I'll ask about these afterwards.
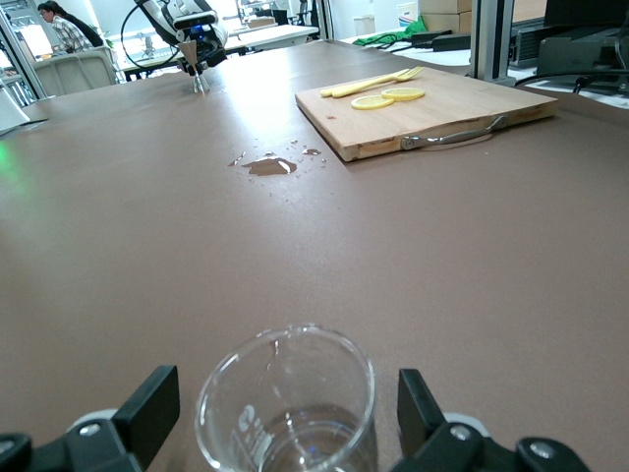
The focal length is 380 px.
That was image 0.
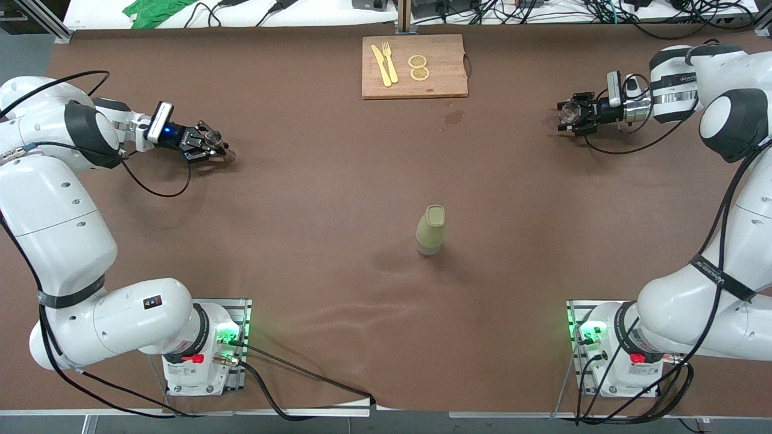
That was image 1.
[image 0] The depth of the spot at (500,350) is 0.169 m.
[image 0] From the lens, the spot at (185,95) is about 0.948 m away.
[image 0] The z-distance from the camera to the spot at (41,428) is 0.174 m.
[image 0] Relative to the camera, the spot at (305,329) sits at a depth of 0.194 m.
